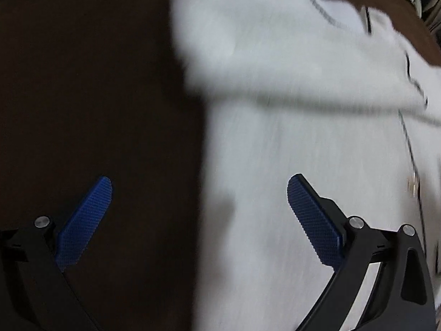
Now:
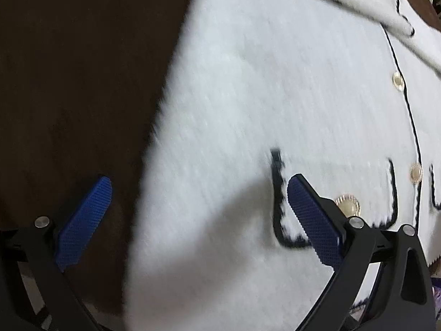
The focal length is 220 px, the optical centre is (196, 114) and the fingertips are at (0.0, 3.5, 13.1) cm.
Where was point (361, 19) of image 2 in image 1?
[380, 119]
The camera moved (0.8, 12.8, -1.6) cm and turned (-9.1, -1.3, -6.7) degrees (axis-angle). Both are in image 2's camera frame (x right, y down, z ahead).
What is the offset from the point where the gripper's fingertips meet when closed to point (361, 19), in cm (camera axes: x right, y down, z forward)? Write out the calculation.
Same point in image 1: (380, 119)
Lens distortion: too large to triangulate
Depth: about 19.7 cm
Right of the camera: about 20.7 cm
Down from the camera: about -11.8 cm
Offset = (right, down, depth) - fingertips = (20.7, -11.8, 19.7) - (0.0, 3.5, 13.1) = (20.7, -15.3, 6.6) cm
Between the fingers? no
